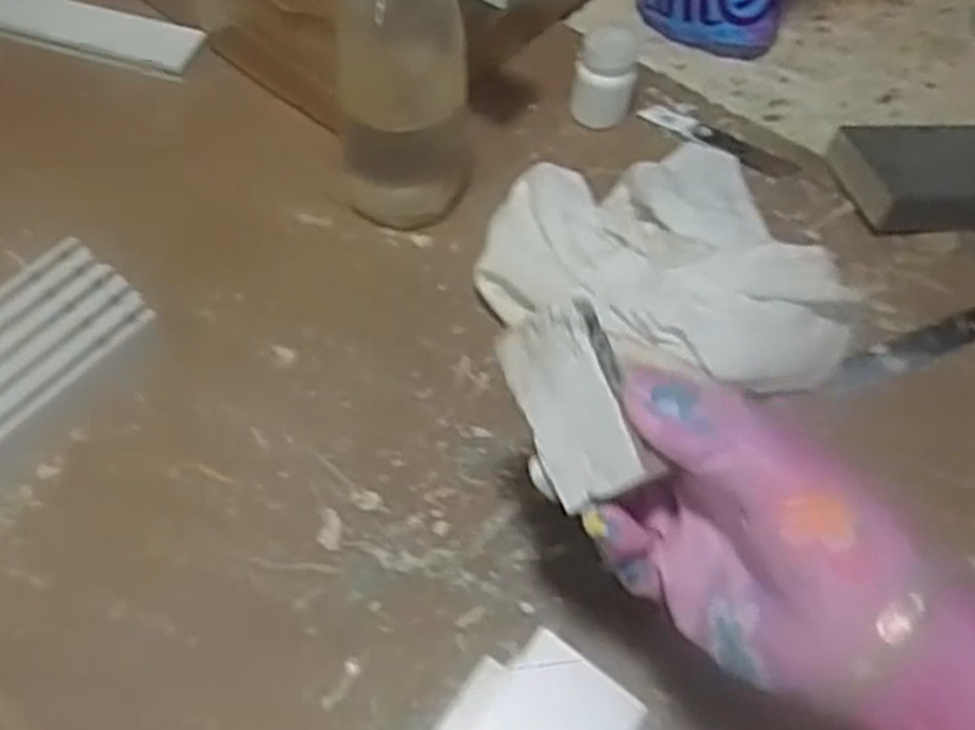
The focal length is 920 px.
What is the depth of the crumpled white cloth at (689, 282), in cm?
51.7
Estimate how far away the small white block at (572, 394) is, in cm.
34.2
